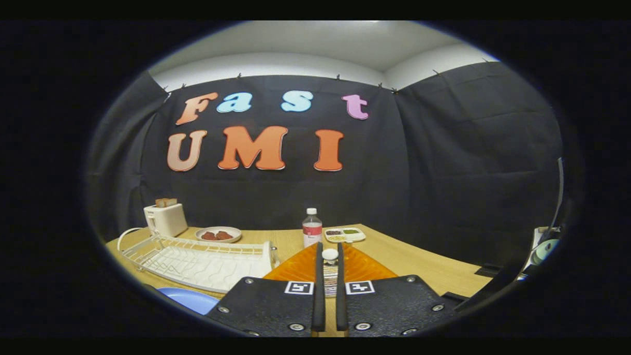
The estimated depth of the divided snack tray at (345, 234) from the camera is 24.9 inches.
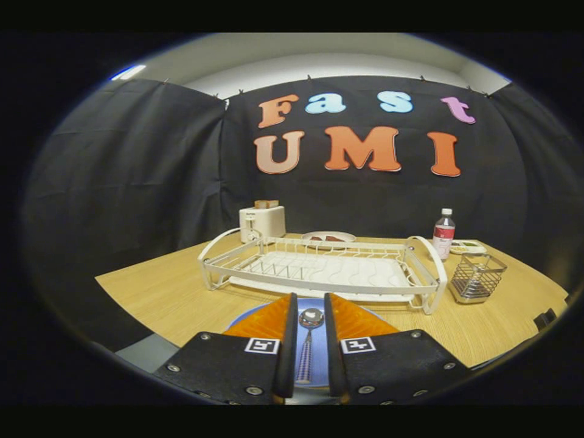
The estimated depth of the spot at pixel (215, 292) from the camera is 14.6 inches.
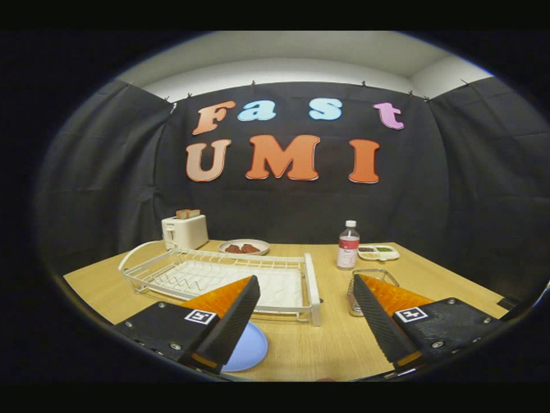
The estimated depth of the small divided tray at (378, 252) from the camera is 23.7 inches.
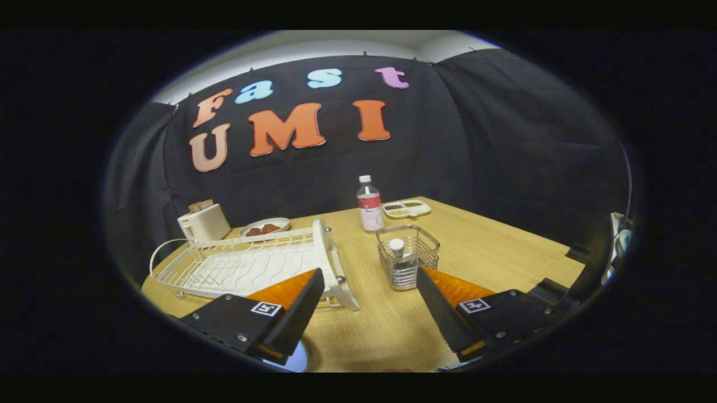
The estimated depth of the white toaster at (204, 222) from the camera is 17.6 inches.
